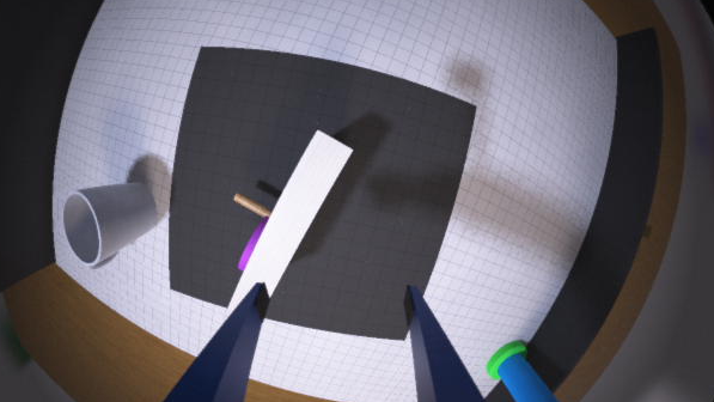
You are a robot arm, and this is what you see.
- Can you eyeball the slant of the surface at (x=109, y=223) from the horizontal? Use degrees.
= 89
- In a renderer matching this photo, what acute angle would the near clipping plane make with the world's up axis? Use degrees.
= 79
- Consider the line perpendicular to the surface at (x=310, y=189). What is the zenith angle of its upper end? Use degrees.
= 0
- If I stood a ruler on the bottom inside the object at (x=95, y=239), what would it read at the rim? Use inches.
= 4.3
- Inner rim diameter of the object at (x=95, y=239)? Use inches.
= 3.2
